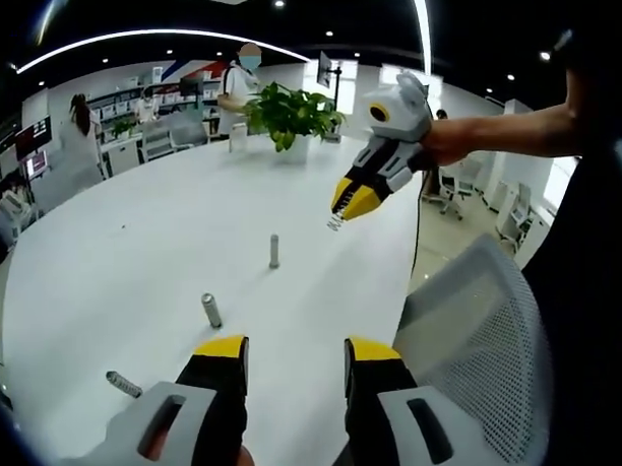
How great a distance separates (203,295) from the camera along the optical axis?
207mm

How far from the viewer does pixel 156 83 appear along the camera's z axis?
3178 mm

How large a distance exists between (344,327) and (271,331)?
0.094 meters

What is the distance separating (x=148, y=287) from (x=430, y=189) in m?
3.571

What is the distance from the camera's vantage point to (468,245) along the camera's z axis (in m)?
2.056

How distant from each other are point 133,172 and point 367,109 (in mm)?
1017

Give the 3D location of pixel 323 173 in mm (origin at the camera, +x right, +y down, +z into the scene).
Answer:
(48, -224, 781)

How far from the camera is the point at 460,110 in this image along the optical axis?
3.407 metres

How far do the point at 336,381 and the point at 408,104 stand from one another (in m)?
0.322

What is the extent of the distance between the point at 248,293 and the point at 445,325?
0.913ft

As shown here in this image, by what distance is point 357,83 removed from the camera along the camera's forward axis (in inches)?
174.88

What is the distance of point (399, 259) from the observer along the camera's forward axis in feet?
1.302

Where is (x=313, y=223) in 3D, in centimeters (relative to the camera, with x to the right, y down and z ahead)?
(0.5, -2.0, 46.6)

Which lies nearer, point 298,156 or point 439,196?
point 298,156

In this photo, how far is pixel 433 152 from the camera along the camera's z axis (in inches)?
9.59

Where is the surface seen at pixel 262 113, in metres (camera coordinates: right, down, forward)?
(-0.170, -0.438, 0.683)

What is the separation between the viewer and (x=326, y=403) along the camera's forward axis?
17.4 cm

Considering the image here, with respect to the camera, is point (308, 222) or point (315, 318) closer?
point (315, 318)

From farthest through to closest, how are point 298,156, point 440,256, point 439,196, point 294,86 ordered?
1. point 294,86
2. point 439,196
3. point 440,256
4. point 298,156

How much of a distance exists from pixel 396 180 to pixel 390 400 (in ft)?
0.722

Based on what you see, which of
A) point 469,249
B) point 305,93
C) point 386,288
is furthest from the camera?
point 305,93

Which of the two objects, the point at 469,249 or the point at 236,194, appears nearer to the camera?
the point at 469,249

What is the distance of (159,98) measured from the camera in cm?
345.2
